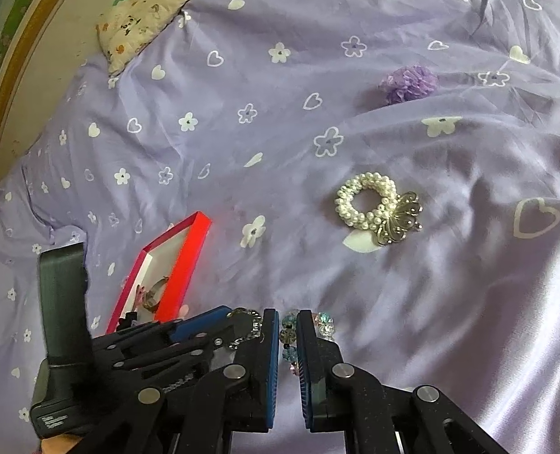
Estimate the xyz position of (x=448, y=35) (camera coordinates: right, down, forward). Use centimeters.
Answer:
(28.0, -33.2, 32.1)

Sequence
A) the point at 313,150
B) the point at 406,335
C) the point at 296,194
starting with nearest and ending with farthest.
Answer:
the point at 406,335 → the point at 296,194 → the point at 313,150

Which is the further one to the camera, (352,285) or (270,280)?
(270,280)

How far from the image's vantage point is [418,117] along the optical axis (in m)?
0.254

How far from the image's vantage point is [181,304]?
0.334 m

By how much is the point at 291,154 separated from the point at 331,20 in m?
0.278

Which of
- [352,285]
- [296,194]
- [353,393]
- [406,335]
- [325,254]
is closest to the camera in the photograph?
[353,393]

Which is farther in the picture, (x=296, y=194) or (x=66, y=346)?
(x=296, y=194)

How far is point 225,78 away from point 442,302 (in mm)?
555

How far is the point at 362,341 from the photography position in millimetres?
158

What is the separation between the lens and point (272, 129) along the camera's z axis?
45.8 centimetres

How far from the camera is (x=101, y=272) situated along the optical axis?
652 millimetres

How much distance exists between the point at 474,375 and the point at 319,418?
0.094 metres

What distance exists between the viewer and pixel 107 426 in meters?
0.046

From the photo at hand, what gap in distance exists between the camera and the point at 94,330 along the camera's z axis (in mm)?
491

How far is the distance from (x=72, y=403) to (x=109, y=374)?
0.105ft

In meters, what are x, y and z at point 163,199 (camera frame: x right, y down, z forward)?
(-0.265, -0.066, 0.594)

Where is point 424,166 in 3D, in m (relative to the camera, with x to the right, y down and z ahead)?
(0.126, -0.055, 0.216)

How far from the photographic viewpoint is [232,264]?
1.036ft

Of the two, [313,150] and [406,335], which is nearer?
[406,335]

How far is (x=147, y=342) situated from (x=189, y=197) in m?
0.375

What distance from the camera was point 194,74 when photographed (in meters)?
0.518

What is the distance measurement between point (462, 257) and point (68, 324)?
0.232 meters
